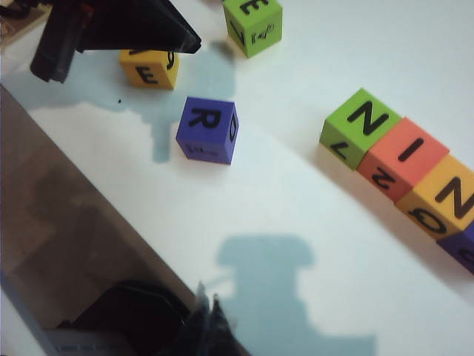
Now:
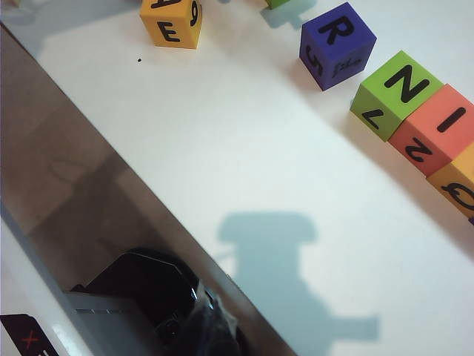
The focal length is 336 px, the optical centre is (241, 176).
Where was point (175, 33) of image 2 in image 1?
[152, 76]
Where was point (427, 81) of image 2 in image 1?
[387, 115]
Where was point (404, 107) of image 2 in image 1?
[366, 140]
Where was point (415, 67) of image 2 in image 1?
[375, 102]
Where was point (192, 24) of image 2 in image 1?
[168, 68]
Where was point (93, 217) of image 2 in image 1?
[80, 251]
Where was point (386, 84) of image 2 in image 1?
[349, 119]
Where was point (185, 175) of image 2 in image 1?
[165, 210]
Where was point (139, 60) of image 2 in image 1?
[119, 101]
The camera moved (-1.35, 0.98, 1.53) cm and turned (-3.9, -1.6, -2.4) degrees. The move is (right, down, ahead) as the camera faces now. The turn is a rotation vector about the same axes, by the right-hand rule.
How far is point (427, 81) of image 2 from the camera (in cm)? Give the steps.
Match in image 1: (387, 115)
Lens distortion: small
Corrected for the turn = (387, 115) rotated by (3.9, 1.6, 2.4) degrees = (403, 97)
Shift in x = 403 - 427 = -24 px
Pixels from centre = 403 - 241 = 162 px
Depth = (focal length * move right - pixels from centre * move ahead) / shift = (336 * (-1.35) - 162 * 1.53) / (-24) = (-453.6 - 247.86) / (-24) = -701.46 / (-24) = 29.2 cm
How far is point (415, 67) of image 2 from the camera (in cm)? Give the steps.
Match in image 1: (375, 102)
Lens distortion: small
Corrected for the turn = (375, 102) rotated by (3.9, 1.6, 2.4) degrees = (392, 83)
Shift in x = 392 - 415 = -23 px
Pixels from centre = 392 - 241 = 151 px
Depth = (focal length * move right - pixels from centre * move ahead) / shift = (336 * (-1.35) - 151 * 1.53) / (-23) = (-453.6 - 231.03) / (-23) = -684.63 / (-23) = 29.8 cm
